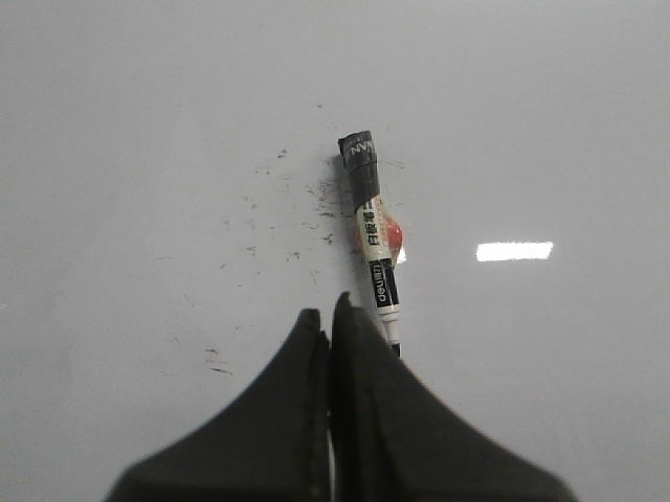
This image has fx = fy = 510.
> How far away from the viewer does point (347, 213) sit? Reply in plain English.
That's 13.2 inches.
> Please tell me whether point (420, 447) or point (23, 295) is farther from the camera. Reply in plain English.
Looks like point (23, 295).
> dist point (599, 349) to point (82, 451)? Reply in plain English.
Looks like 12.8 inches.
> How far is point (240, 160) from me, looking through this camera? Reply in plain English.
Roughly 13.4 inches from the viewpoint.
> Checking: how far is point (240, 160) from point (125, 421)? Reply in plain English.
It comes to 7.1 inches.
